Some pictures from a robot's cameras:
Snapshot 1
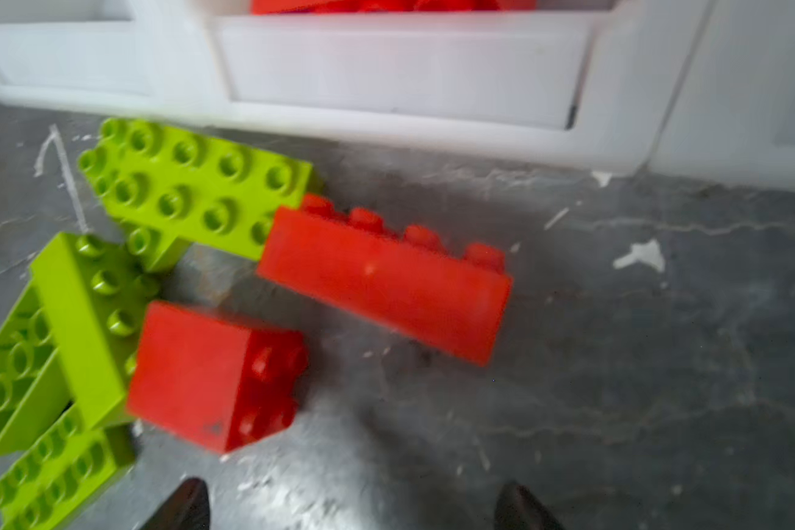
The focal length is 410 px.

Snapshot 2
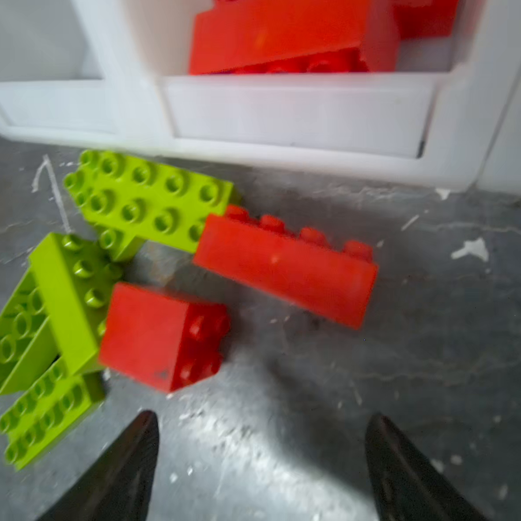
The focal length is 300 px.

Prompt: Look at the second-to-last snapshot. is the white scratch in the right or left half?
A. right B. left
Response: A

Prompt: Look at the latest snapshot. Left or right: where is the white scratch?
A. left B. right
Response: B

